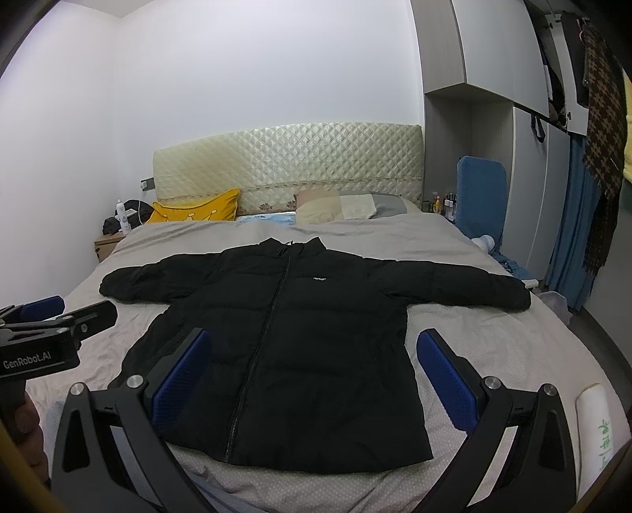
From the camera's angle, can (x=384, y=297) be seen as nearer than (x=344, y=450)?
No

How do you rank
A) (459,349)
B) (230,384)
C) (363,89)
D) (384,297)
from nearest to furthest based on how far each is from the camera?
(230,384) → (459,349) → (384,297) → (363,89)

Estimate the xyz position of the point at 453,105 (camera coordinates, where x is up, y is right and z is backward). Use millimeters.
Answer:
(995, 897, -1129)

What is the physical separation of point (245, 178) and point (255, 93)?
0.559 meters

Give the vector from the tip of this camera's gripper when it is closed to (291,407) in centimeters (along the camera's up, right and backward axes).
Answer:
(-17.2, -3.2, -17.1)

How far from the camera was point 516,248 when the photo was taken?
3.668 ft

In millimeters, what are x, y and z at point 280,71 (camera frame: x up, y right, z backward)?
(1157, -199, -1143)

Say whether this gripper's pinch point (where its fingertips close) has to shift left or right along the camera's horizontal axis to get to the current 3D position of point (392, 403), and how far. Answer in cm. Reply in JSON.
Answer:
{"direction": "right", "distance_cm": 11.2}

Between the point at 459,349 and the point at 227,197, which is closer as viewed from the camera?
the point at 459,349

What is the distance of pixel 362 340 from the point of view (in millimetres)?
425

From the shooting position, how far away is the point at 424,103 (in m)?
1.152

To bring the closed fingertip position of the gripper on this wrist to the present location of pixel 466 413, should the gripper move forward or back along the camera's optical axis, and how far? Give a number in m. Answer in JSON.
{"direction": "back", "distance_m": 0.070}

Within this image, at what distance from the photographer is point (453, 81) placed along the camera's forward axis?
2.646 feet

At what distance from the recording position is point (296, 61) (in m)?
1.111

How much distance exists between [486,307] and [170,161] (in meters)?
1.765

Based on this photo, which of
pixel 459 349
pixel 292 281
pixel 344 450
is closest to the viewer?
pixel 344 450

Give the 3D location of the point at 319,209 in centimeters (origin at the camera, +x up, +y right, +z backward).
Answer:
(25.2, 3.0, -117.7)

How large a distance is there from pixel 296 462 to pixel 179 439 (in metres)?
0.175

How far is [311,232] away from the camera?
0.999m

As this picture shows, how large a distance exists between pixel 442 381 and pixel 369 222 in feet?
3.274

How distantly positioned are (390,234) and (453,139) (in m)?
0.970

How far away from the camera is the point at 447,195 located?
1.414 meters

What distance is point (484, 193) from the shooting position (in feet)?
3.193

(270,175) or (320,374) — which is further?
(270,175)

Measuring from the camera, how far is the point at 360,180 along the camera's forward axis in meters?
1.360

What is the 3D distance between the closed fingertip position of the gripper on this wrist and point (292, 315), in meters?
0.371

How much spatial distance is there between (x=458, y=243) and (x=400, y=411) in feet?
2.519
